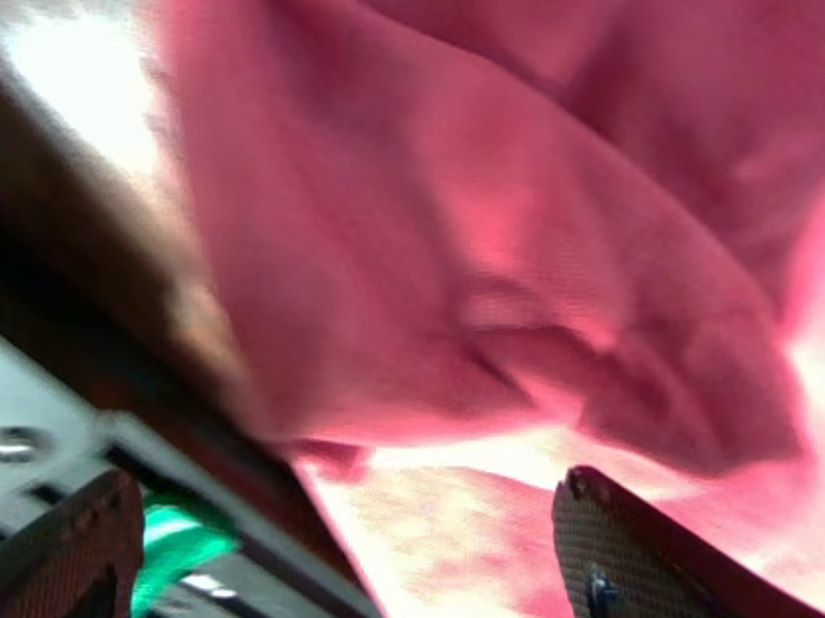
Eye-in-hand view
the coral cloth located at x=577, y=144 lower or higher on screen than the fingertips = higher
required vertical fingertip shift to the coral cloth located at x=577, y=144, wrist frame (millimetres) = up 44
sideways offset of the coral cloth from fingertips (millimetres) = right 41
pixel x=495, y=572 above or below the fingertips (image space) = below
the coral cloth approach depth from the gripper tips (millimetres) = 41
